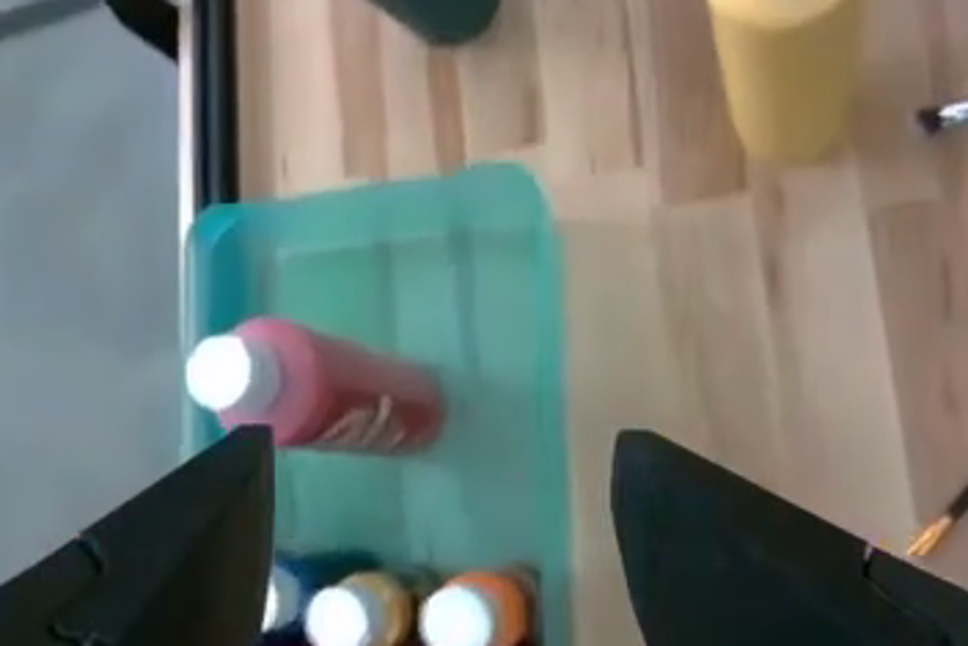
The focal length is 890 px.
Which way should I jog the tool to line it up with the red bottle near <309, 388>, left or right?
left
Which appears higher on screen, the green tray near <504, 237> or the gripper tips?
the green tray near <504, 237>
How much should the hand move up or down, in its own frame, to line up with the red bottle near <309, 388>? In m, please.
0.077 down
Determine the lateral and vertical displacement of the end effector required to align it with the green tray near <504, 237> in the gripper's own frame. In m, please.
0.057 right, 0.054 down
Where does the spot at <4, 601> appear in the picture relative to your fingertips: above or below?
below
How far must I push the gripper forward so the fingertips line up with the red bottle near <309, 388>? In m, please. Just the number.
0.206
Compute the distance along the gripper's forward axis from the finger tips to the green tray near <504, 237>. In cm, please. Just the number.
34.4
